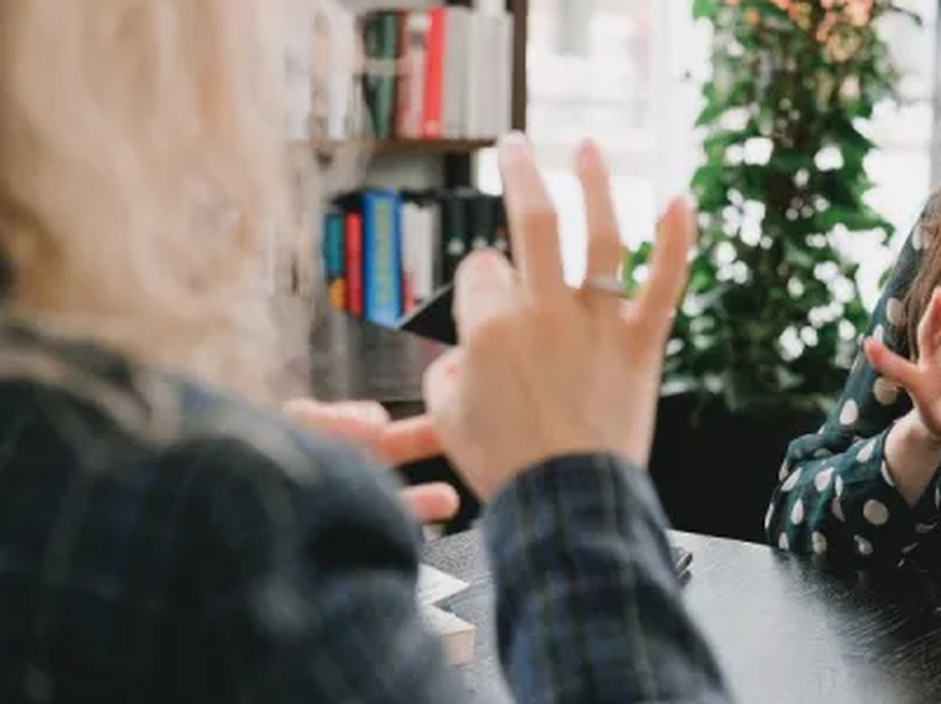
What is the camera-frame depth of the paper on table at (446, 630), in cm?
132.1
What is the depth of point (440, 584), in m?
1.46
